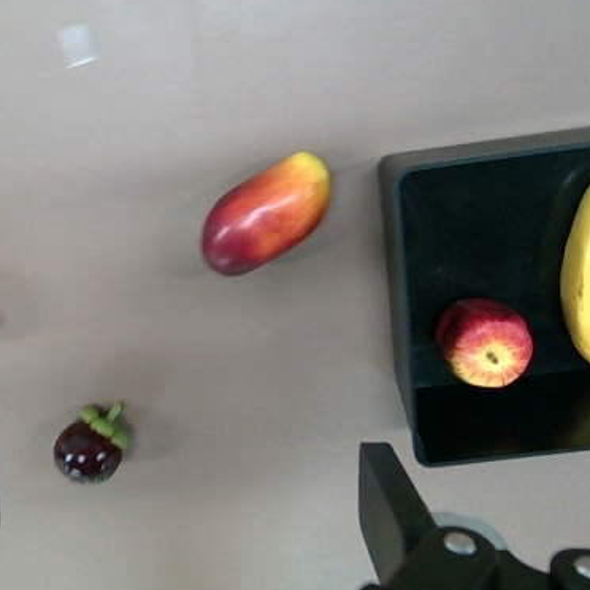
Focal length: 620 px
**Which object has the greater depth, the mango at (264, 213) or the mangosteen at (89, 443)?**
The more distant is the mangosteen.

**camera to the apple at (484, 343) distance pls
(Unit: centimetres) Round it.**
It's 49cm away.

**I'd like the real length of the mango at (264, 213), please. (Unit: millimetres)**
Around 117mm, longest side.

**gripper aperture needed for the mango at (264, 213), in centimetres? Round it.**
Maybe 6cm.

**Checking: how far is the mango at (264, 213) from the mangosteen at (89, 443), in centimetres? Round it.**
Close to 26cm.

